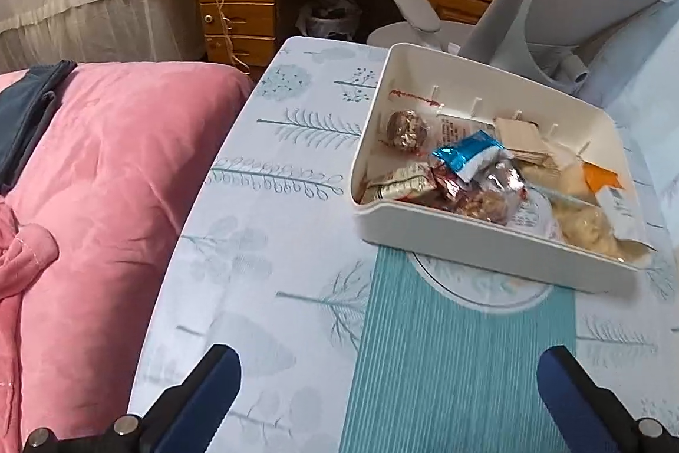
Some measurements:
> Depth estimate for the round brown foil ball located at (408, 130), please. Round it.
40 centimetres
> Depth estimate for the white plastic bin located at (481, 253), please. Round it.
34 centimetres
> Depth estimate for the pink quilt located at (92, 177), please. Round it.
50 centimetres
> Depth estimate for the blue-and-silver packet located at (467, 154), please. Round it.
34 centimetres
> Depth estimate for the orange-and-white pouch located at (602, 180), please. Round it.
37 centimetres
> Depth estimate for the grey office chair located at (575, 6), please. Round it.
51 centimetres
